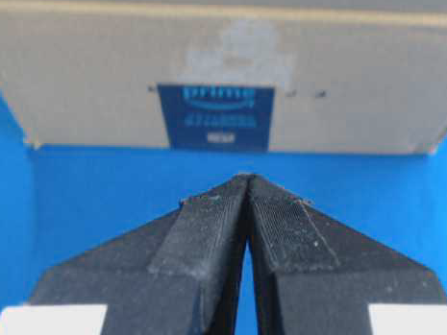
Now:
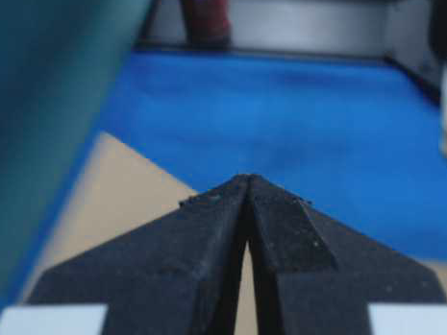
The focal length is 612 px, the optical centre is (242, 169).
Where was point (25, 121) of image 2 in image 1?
out of view
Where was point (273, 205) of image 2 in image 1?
on the gripper
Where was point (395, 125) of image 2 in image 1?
out of view
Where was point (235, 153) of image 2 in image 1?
out of view
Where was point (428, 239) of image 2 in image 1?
out of view
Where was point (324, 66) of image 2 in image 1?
out of view
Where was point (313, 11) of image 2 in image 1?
out of view
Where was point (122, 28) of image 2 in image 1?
out of view
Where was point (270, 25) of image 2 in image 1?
out of view
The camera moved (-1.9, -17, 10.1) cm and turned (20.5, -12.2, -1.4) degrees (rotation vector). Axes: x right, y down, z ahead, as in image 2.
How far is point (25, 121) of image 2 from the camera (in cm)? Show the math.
In image 1: out of view, so can't triangulate
Estimated depth ≈ 46.1 cm
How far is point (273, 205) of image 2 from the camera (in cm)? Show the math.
In image 1: it moves with the camera, so can't triangulate
Estimated depth ≈ 12.2 cm
